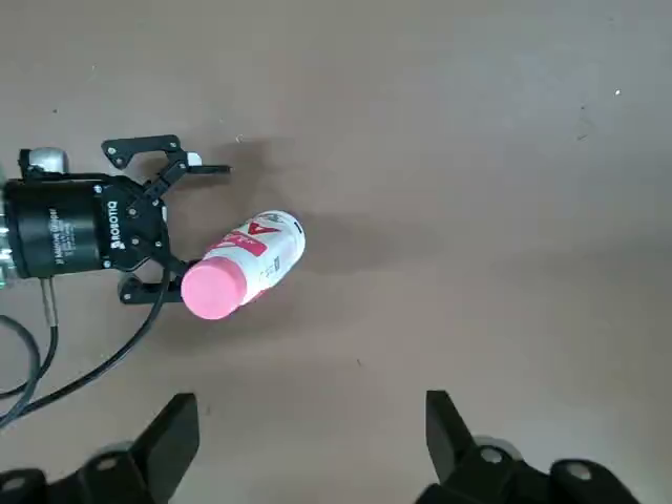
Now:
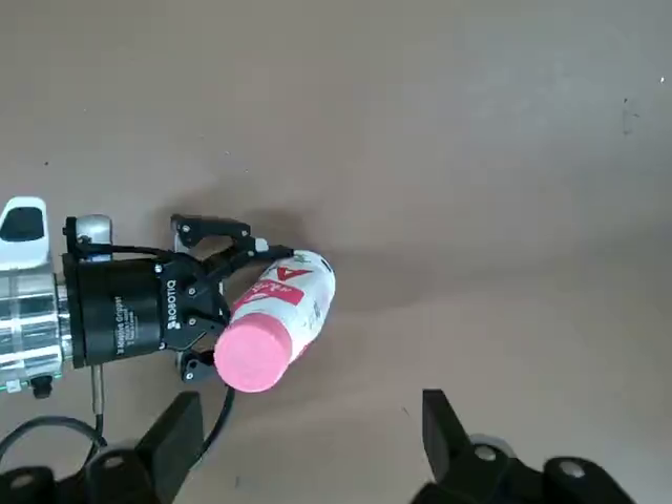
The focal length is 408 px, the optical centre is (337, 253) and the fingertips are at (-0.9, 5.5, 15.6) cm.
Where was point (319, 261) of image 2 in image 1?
[292, 223]
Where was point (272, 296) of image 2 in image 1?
[238, 246]
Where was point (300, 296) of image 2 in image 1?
[263, 249]
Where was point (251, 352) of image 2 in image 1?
[211, 288]
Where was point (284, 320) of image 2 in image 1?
[243, 267]
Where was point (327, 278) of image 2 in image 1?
[295, 238]
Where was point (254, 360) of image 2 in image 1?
[212, 294]
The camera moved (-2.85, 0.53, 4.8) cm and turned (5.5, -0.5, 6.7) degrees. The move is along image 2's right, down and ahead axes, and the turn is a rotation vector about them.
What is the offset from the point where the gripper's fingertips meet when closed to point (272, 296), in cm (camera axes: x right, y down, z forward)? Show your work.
In image 1: (238, 246)
Lens distortion: small
With the camera's turn undone = (238, 246) rotated by (-5.5, 0.5, -6.7) degrees = (243, 297)
Parallax in x = 243 − 272 = -29 px
Pixels from centre = 243 − 337 = -94 px
Depth = (focal length × move right − pixels from centre × move ahead) / parallax = (408 × (-2.85) − (-94) × 4.8) / (-29) = (-1162.8 − (-451.2)) / (-29) = -711.6 / (-29) = 24.5 cm
Right of the camera = (x − centre x) × depth / focal length = (272 − 337) × 24.5 / 408 = -3.9 cm
Down from the camera = (y − centre y) × depth / focal length = (296 − 253) × 24.5 / 408 = 2.6 cm
From the fingertips = (right, down, depth) − fingertips = (-3.9, 2.6, 24.5) − (-0.9, 5.5, 15.6) = (-3.0, -2.9, 8.9) cm
Between the fingers? no
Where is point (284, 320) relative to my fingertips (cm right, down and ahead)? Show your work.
In image 1: (243, 267)
Lens distortion: small
With the camera's turn undone = (243, 267) rotated by (-5.5, 0.5, -6.7) degrees = (250, 317)
Parallax in x = 250 − 284 = -34 px
Pixels from centre = 250 − 337 = -87 px
Depth = (focal length × move right − pixels from centre × move ahead) / parallax = (408 × (-2.85) − (-87) × 4.8) / (-34) = (-1162.8 − (-417.6)) / (-34) = -745.2 / (-34) = 21.9 cm
Right of the camera = (x − centre x) × depth / focal length = (284 − 337) × 21.9 / 408 = -2.8 cm
Down from the camera = (y − centre y) × depth / focal length = (320 − 253) × 21.9 / 408 = 3.6 cm
From the fingertips = (right, down, depth) − fingertips = (-2.8, 3.6, 21.9) − (-0.9, 5.5, 15.6) = (-1.9, -1.9, 6.3) cm
Between the fingers? no
